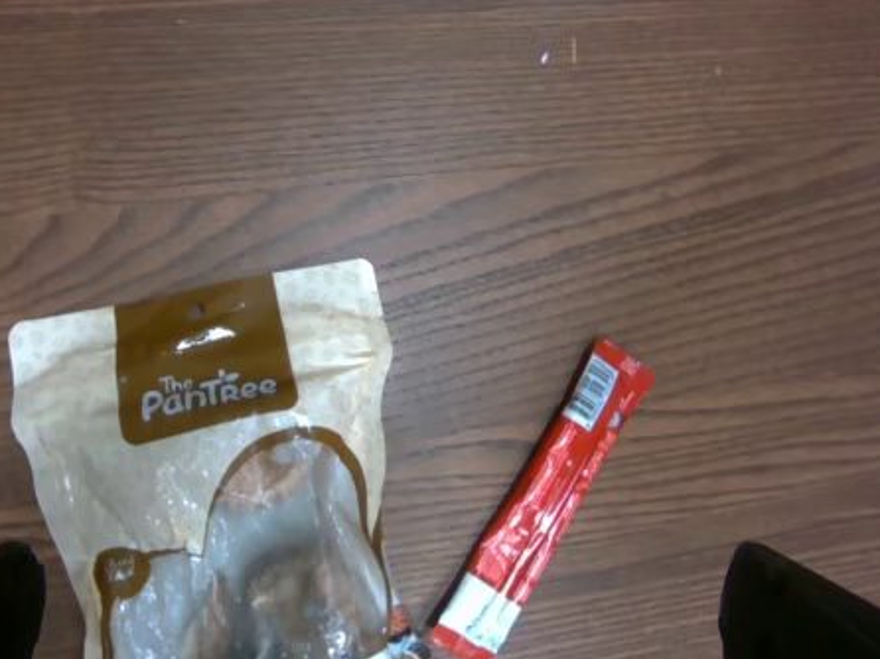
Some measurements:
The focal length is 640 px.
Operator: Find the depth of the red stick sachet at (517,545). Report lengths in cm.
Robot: It's about 28.6 centimeters away.
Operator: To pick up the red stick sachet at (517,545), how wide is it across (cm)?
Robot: Just about 2.9 centimeters.
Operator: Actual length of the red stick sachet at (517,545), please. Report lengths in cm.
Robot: It comes to about 15.6 centimeters.
